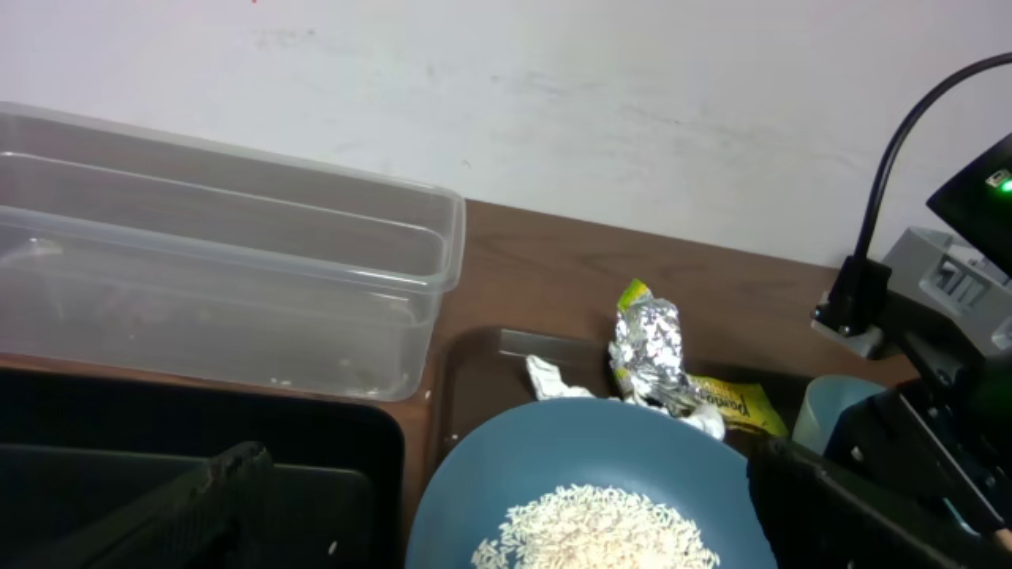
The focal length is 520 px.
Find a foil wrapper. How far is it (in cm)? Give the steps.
Location: (644, 350)
Edge pixels: (610, 362), (683, 339)
Size in pixels = √((683 - 610)² + (362 - 339)²) = 77 px
Physical size ≈ 5.5 cm
Distance from the camera = focal length × physical size / size in pixels = 520 × 5.5 / 77 = 37.1 cm
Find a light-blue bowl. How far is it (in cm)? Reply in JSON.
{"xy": [563, 441], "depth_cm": 28.6}
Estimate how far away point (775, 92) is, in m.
0.573
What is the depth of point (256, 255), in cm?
25.0
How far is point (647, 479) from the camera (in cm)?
29.1
